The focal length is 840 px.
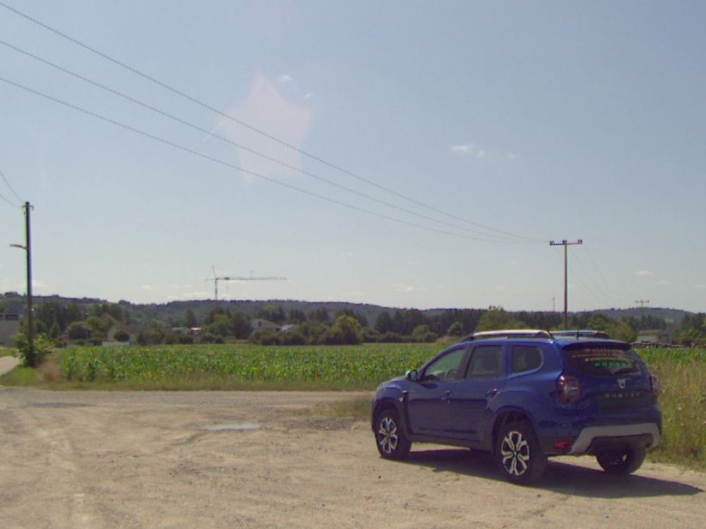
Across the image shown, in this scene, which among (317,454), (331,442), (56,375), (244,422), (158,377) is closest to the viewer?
(317,454)

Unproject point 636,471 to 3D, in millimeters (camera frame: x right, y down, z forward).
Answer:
(3348, 2345, 9735)

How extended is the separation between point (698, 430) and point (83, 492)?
26.1 feet

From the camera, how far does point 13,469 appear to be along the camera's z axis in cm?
975

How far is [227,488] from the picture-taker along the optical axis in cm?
852

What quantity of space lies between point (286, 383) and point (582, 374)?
1665 cm

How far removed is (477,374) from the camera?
9936mm

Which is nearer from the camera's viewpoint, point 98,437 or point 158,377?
point 98,437

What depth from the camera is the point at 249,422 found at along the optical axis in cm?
1509

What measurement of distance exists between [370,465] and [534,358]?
2.51 meters

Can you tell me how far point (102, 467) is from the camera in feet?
32.4

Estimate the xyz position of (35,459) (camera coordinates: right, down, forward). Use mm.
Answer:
(-4064, 2399, 10683)

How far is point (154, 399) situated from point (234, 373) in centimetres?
585

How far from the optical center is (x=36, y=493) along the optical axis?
26.3 ft

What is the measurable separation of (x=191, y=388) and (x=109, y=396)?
9.53 ft

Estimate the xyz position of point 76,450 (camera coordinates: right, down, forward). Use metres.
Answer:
(-3.82, 2.48, 11.54)

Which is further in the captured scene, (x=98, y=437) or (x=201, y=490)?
(x=98, y=437)

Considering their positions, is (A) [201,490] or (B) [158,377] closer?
(A) [201,490]

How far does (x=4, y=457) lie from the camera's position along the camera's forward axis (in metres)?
10.9

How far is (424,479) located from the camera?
8843mm

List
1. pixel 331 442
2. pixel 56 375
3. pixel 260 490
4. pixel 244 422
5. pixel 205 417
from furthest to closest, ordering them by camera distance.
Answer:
pixel 56 375, pixel 205 417, pixel 244 422, pixel 331 442, pixel 260 490

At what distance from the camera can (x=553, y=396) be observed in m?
8.88

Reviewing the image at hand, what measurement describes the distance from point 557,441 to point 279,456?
13.0 feet
